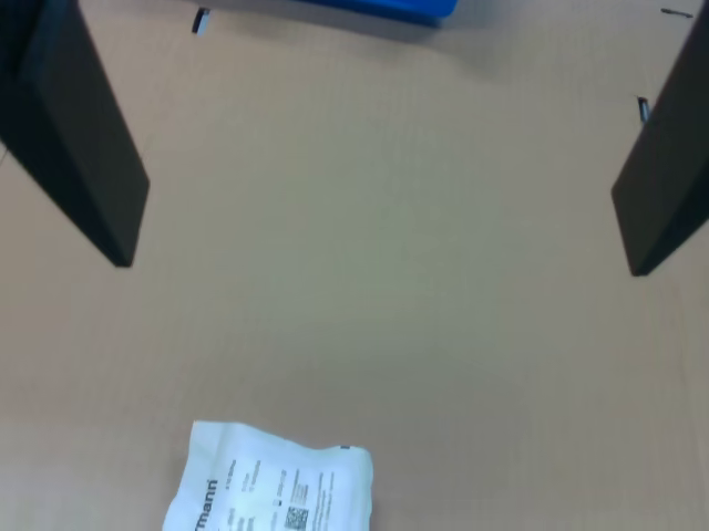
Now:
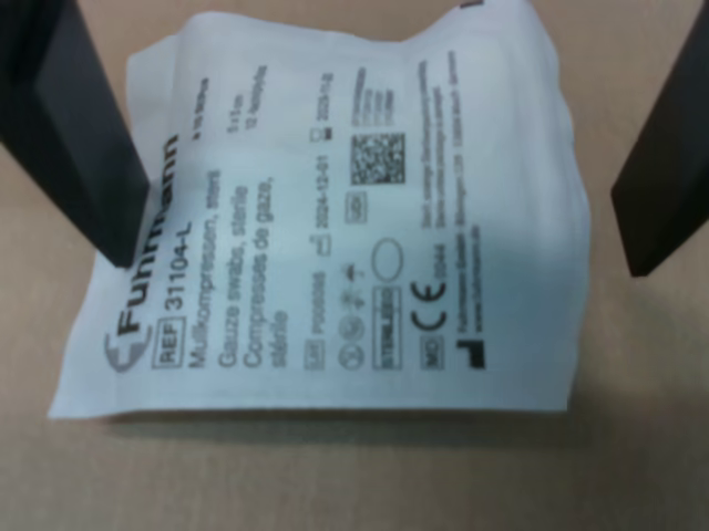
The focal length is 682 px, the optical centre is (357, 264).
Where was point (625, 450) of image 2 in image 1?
out of view
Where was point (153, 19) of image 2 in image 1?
[191, 381]
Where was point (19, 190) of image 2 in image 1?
[121, 480]
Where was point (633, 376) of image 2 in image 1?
out of view
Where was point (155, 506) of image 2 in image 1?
out of view
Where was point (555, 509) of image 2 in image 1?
out of view
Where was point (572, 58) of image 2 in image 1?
[391, 425]
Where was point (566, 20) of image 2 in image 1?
[391, 403]
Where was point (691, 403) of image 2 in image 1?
out of view
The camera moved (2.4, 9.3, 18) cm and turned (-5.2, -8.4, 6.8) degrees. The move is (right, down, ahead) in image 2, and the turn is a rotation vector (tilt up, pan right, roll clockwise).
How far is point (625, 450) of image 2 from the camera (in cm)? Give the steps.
Match in image 1: out of view, so can't triangulate
Depth ~ 12.3 cm
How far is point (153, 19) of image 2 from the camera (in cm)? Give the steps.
Match in image 1: (191, 381)
Lens distortion: small
Without the rotation = (191, 381) rotated by (5.2, 8.4, -6.8) degrees = (306, 328)
Disparity in y = 328 - 19 = 309 px
Pixels from centre = 328 - 264 = 64 px
Depth = (focal length * move down - pixels from centre * move ahead) / disparity = (682 * 9.3 - 64 * 18) / 309 = (6342.6 - 1152) / 309 = 5190.6 / 309 = 16.8 cm
